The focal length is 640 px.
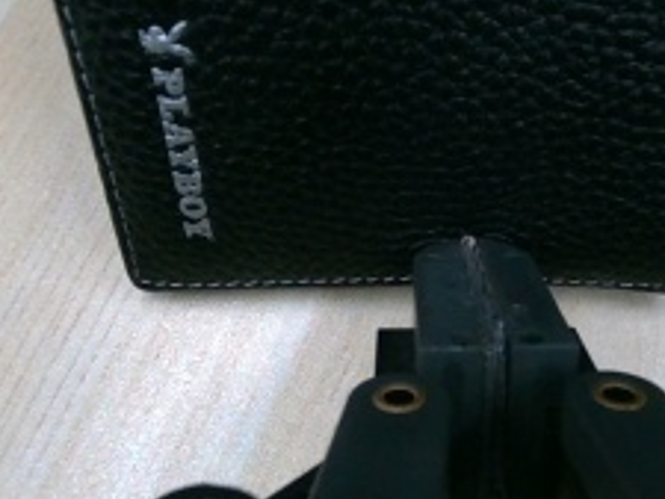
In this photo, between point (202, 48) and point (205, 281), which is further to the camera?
point (205, 281)

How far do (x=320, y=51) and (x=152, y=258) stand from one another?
4.7 cm

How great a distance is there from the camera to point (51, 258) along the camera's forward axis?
12.2 centimetres

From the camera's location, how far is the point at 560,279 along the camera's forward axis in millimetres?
100

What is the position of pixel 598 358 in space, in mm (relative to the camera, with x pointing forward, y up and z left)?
(109, -19, -47)

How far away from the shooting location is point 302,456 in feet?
0.358

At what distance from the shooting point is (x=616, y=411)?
2.18 inches

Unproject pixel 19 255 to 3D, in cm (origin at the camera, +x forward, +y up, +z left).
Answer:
(12.3, -0.1, 5.6)

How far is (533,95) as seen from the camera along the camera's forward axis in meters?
0.079

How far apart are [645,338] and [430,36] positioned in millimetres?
69

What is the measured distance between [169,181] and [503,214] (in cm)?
5.0

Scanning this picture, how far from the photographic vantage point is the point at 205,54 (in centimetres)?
8.6

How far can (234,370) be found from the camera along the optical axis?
114 millimetres

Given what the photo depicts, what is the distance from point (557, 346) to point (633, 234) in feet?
0.149

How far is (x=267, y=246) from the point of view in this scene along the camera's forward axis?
106mm

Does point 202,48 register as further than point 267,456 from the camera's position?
No

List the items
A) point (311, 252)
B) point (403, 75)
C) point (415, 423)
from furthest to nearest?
1. point (311, 252)
2. point (403, 75)
3. point (415, 423)

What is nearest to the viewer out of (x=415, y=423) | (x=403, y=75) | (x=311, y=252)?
(x=415, y=423)

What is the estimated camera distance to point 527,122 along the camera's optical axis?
81mm

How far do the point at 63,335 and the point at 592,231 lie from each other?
0.091 metres

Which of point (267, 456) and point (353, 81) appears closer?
point (353, 81)

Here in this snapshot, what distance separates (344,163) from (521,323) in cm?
3.4

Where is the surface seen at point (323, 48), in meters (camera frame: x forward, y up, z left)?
(0.079, 0.025, 0.001)
